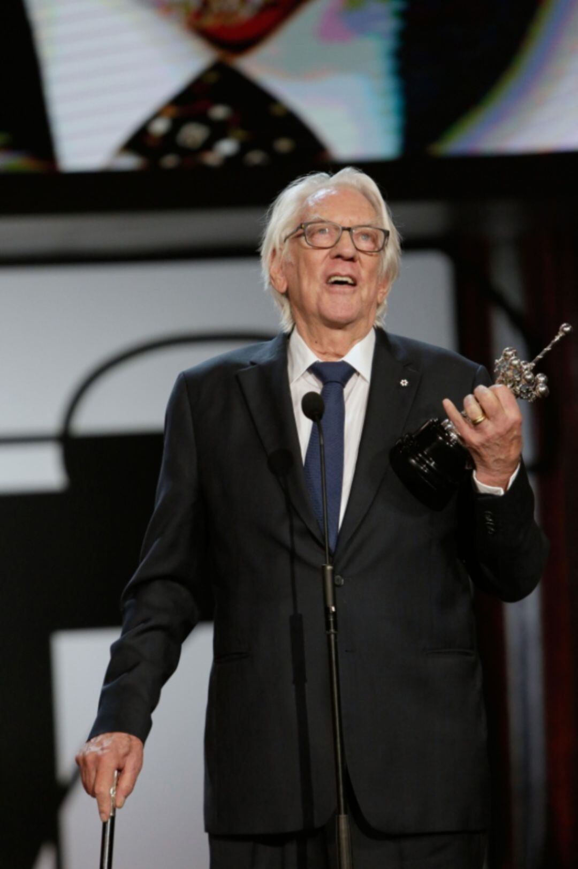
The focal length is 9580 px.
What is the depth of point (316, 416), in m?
13.499
